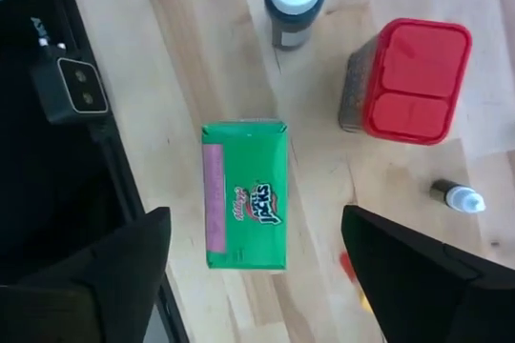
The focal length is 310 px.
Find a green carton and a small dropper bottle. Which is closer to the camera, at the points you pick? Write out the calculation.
Green carton: at (245, 193), depth ≈ 14.7 cm
Small dropper bottle: at (458, 196), depth ≈ 22.0 cm
Comparison: 14.7 < 22.0
Closer to the camera: green carton
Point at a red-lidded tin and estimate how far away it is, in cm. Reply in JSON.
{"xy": [405, 80], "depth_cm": 16.7}
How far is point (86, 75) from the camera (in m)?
0.25
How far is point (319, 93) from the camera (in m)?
0.25
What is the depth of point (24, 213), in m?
0.32
